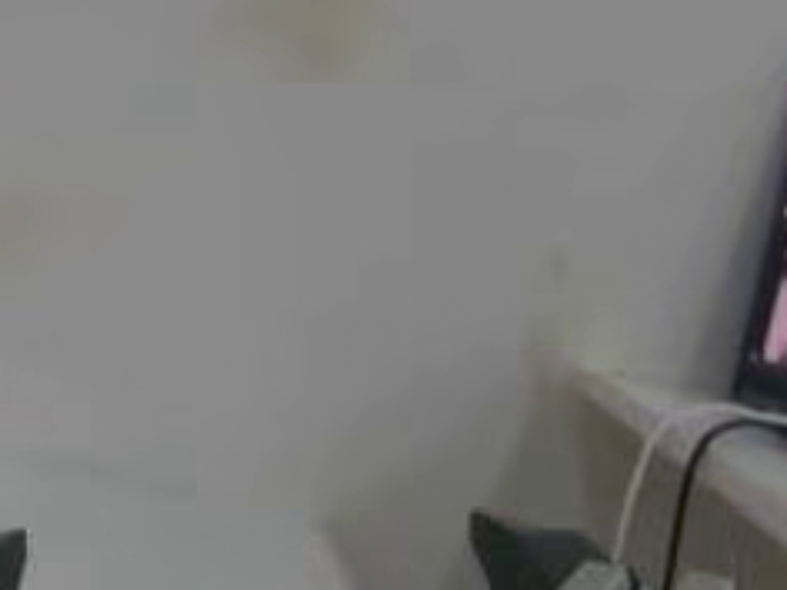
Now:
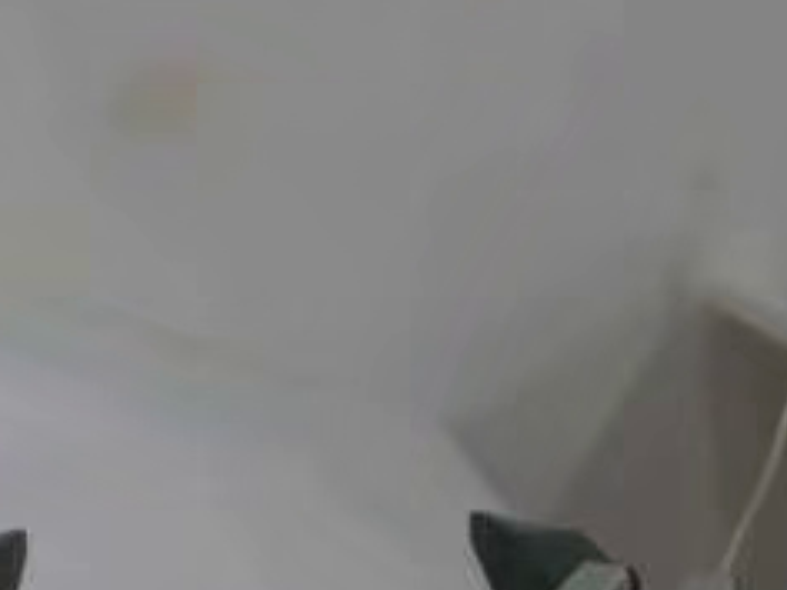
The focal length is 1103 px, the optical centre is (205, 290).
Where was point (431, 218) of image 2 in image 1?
[288, 321]
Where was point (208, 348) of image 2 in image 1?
[76, 465]
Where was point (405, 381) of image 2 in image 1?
[277, 482]
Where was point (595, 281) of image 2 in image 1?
[457, 370]
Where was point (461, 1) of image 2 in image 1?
[296, 110]
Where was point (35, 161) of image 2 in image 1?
out of view
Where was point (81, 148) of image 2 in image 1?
out of view
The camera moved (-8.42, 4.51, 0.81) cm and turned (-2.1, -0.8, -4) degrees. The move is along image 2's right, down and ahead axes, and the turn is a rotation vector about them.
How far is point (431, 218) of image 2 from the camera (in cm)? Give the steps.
Same point in image 1: (288, 321)
Lens distortion: small
Without the rotation = (288, 321) rotated by (2.1, 0.8, 4) degrees = (302, 287)
Parallax in x = 302 - 431 = -129 px
Pixels from centre = 302 - 205 = 97 px
Depth = (focal length · move right - pixels from centre · move ahead) / parallax = (1103 · (-8.42) - 97 · 0.81) / (-129) = (-9287.26 - 78.57) / (-129) = -9365.83 / (-129) = 72.6 cm
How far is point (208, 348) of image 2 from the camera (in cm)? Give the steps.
Same point in image 1: (76, 465)
Lens distortion: small
Without the rotation = (76, 465) rotated by (2.1, 0.8, 4) degrees = (82, 415)
Parallax in x = 82 - 208 = -126 px
Pixels from centre = 82 - 205 = -123 px
Depth = (focal length · move right - pixels from centre · move ahead) / parallax = (1103 · (-8.42) - (-123) · 0.81) / (-126) = (-9287.26 - (-99.63)) / (-126) = -9187.63 / (-126) = 72.9 cm
